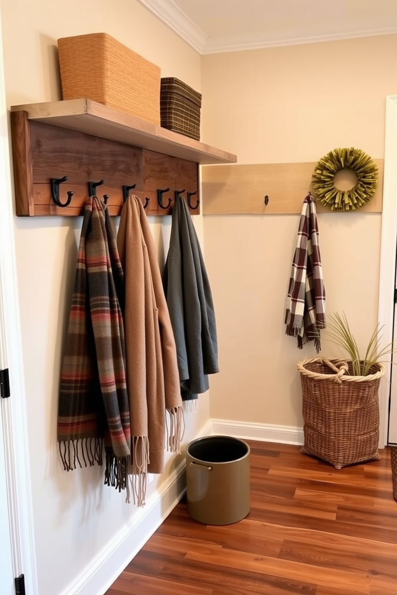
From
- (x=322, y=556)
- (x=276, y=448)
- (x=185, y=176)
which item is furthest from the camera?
(x=276, y=448)

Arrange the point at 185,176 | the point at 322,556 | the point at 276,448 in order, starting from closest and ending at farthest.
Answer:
the point at 322,556 → the point at 185,176 → the point at 276,448

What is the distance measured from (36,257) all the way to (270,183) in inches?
69.7

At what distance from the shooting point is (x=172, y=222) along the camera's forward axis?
8.14 ft

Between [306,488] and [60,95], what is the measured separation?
2.12m

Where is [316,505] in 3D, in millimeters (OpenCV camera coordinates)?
(555, 979, 2594)

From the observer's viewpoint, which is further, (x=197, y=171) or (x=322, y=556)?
(x=197, y=171)

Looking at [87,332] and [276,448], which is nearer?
[87,332]

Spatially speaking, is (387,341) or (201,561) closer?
(201,561)

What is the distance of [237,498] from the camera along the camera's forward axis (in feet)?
8.07

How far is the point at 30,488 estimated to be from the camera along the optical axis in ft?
5.31

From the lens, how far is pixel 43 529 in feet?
5.57

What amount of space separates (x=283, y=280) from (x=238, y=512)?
4.25 ft

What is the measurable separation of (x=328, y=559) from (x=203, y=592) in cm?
53

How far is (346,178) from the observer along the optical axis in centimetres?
296

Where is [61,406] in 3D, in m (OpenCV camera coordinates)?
(-0.43, 0.34, 1.75)

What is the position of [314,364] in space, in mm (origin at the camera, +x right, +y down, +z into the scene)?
(655, 379, 3113)

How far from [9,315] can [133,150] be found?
0.91 metres

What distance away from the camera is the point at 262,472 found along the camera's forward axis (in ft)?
9.59

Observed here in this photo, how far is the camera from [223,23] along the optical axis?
2.79m

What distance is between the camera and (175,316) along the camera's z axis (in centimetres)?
239

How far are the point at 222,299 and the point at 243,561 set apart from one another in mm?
1503

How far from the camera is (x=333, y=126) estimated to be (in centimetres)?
296
